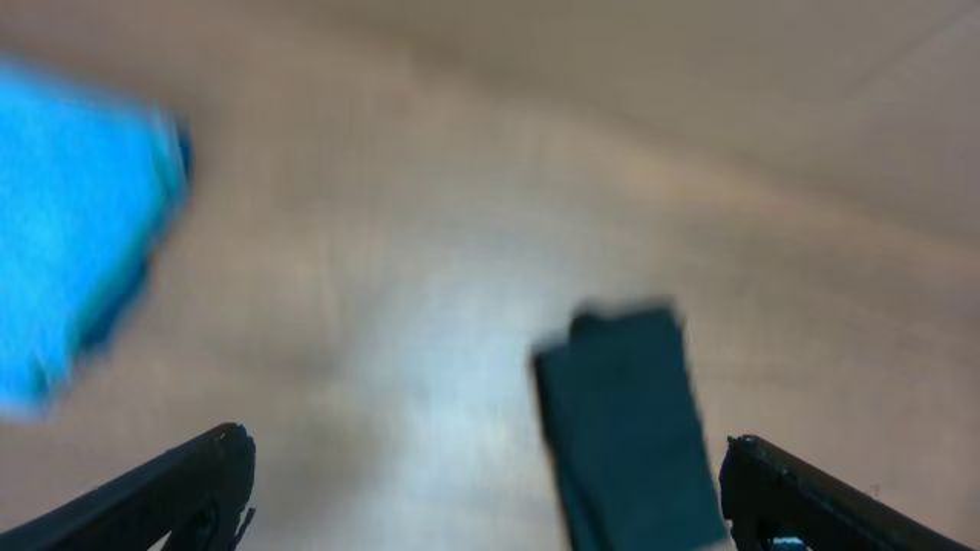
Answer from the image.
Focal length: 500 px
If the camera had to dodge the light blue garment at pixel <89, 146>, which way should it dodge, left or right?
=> Right
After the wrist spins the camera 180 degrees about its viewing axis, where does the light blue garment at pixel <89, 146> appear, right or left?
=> Right
